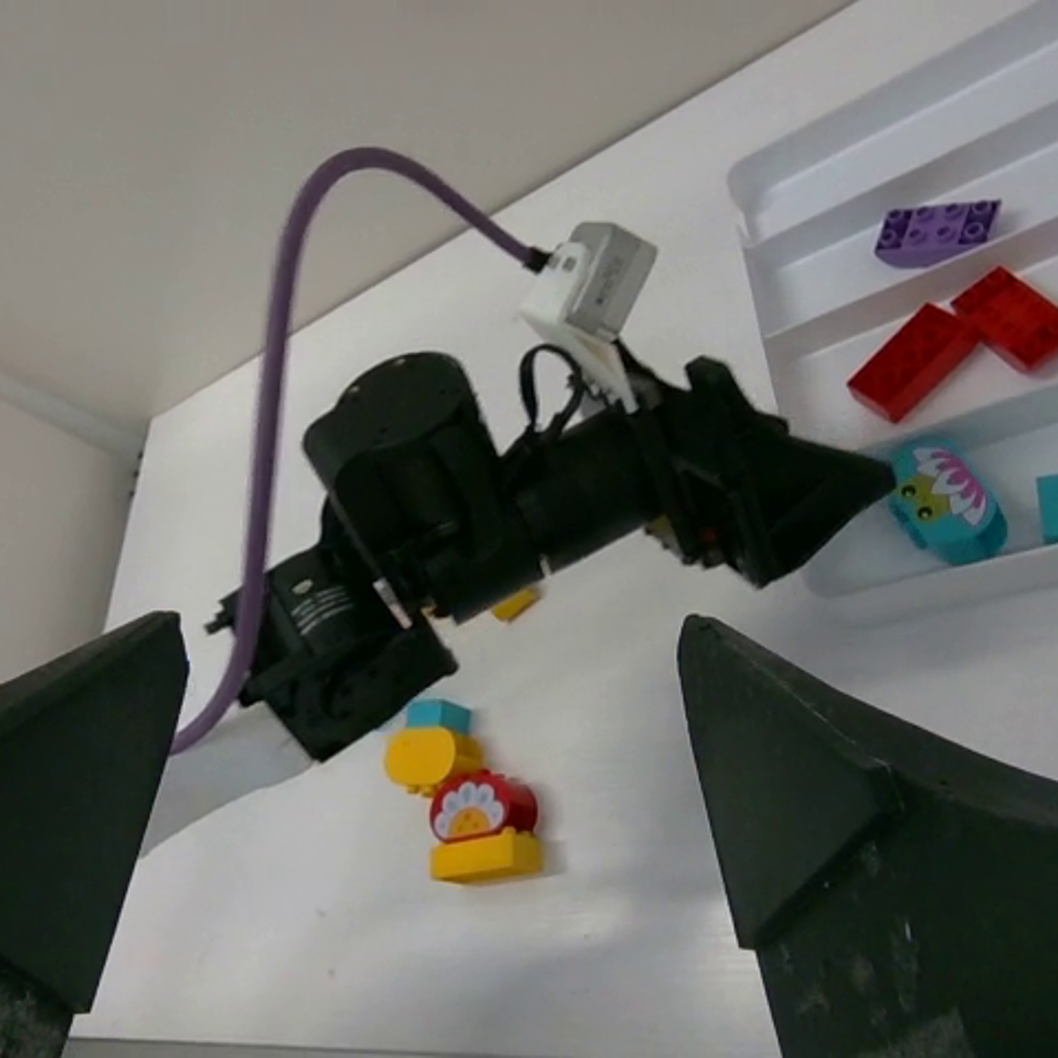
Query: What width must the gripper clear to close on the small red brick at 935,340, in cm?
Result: I'd say 3.6 cm.
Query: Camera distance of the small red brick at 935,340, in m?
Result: Close to 0.478 m.
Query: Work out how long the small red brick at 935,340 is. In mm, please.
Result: Maybe 66 mm.
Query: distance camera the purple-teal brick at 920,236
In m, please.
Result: It's about 0.509 m away.
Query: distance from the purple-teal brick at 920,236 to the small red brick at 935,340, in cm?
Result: roughly 7.5 cm
